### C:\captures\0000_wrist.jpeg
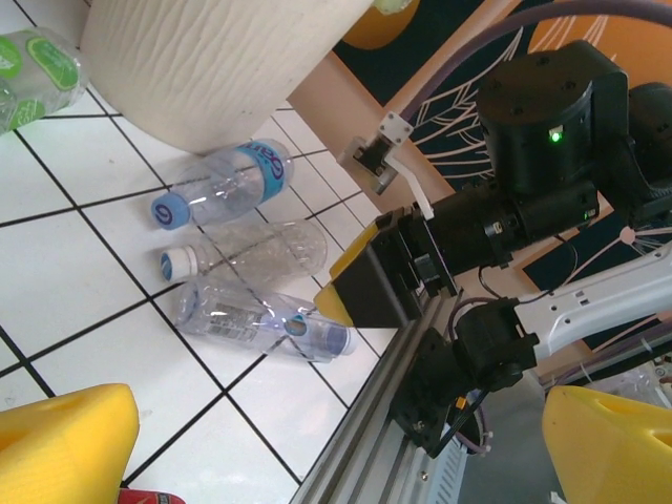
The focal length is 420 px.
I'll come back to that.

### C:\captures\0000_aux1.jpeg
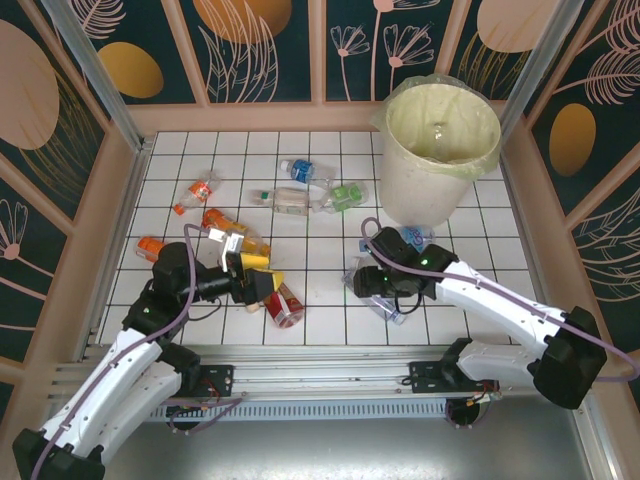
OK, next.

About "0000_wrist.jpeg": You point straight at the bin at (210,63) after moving twelve centimetres to the left and six centimetres up.
